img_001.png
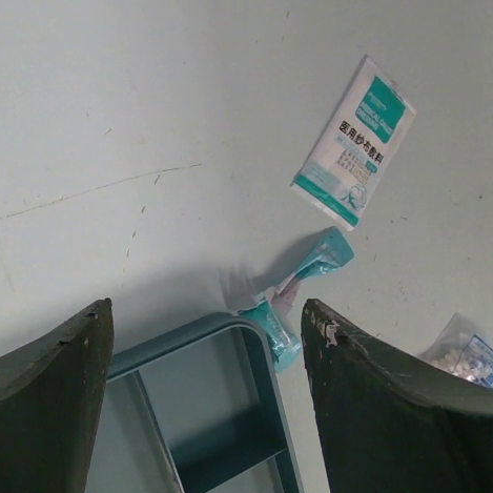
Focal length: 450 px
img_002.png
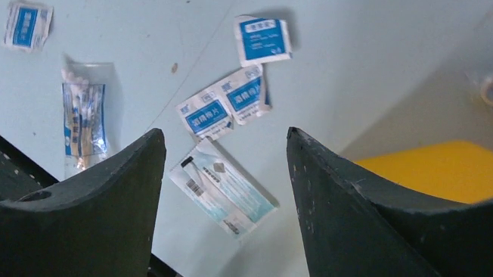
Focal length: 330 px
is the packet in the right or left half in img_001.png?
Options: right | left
right
